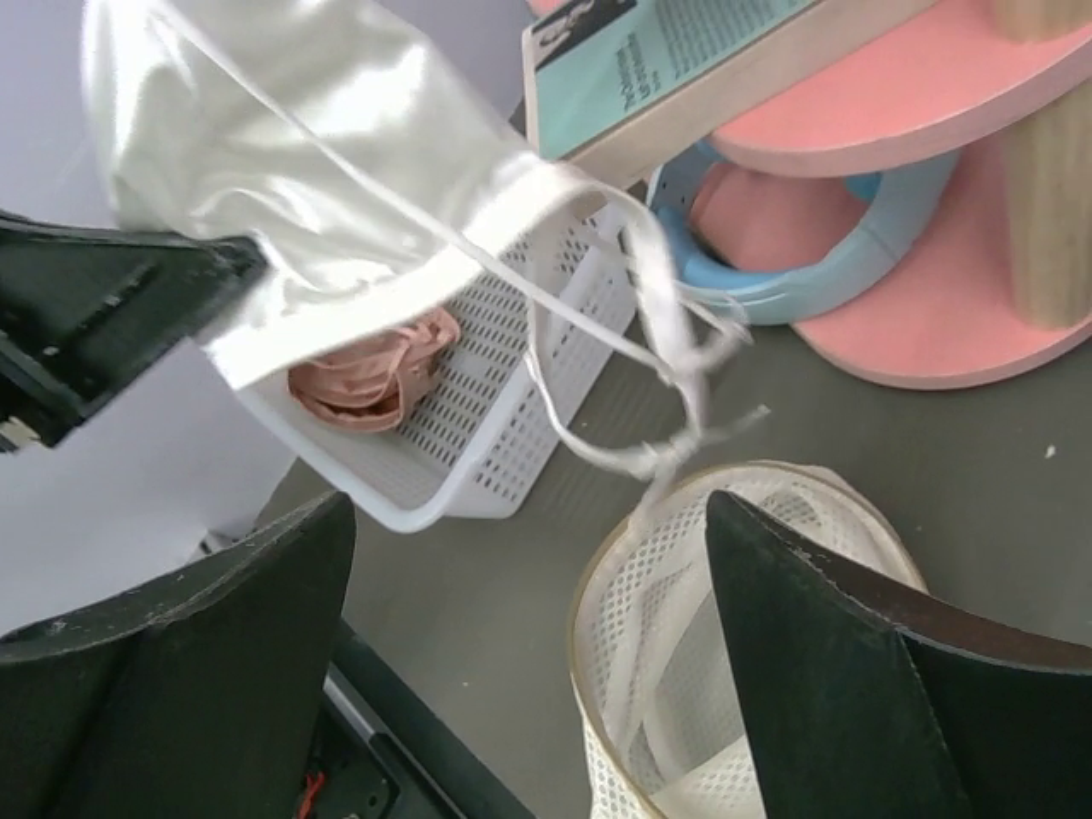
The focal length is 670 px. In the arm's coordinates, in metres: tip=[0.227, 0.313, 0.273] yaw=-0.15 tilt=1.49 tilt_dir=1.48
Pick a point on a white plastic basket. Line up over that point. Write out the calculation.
White plastic basket: at (475, 444)
Spot straight below the gripper: (821, 706)
Gap right in the picture: about -0.141 m
Gap up in the picture: about 0.143 m
Picture right, in the arm's axes = (cos(yaw), sin(yaw)) = (cos(-0.15), sin(-0.15)) = (0.989, -0.149)
Picture up, in the arm's axes = (-sin(yaw), cos(yaw)) = (0.149, 0.989)
Move = gap right * picture right + gap up * picture up = -0.141 * (0.989, -0.149) + 0.143 * (0.149, 0.989) = (-0.118, 0.162) m
Goal = tip + move = (0.227, 0.313) + (-0.118, 0.162) = (0.109, 0.475) m
Length of the move = sqrt((-0.118)^2 + 0.162^2) = 0.200 m
Lined up to begin with (within 0.02 m)? 0.200 >= 0.02, so no
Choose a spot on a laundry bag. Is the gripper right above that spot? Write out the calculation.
Laundry bag: at (666, 743)
Spot straight below the gripper: (821, 706)
Gap right in the picture: about -0.084 m
Gap up in the picture: about -0.010 m
Picture right, in the arm's axes = (cos(yaw), sin(yaw)) = (cos(-0.15), sin(-0.15)) = (0.989, -0.149)
Picture up, in the arm's axes = (-sin(yaw), cos(yaw)) = (0.149, 0.989)
Move = gap right * picture right + gap up * picture up = -0.084 * (0.989, -0.149) + (-0.010) * (0.149, 0.989) = (-0.085, 0.003) m
Goal = tip + move = (0.227, 0.313) + (-0.085, 0.003) = (0.142, 0.316) m
Length of the move = sqrt((-0.085)^2 + 0.003^2) = 0.085 m
Lined up (within 0.02 m)? 0.085 >= 0.02, so no
